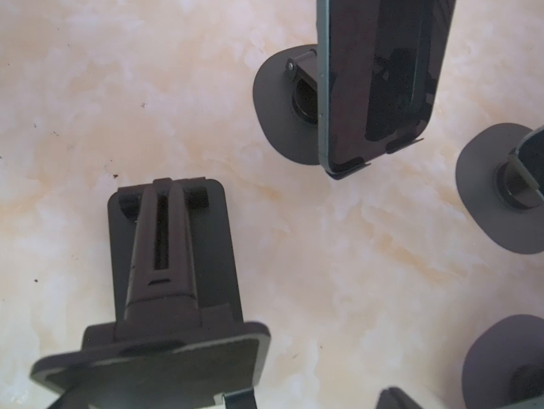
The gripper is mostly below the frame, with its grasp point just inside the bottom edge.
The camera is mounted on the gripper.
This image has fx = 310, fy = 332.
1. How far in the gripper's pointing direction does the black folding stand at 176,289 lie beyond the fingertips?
Approximately 0.031 m.
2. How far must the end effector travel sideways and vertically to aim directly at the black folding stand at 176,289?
0.019 m left, 0.018 m up.
